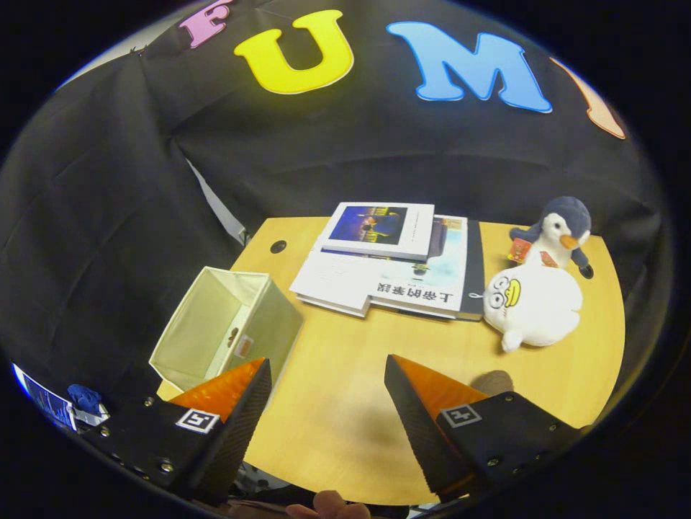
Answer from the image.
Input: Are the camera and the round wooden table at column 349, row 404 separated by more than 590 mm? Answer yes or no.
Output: no
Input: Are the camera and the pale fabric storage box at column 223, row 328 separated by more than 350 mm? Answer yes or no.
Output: yes
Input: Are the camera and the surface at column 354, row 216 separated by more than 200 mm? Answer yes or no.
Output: yes
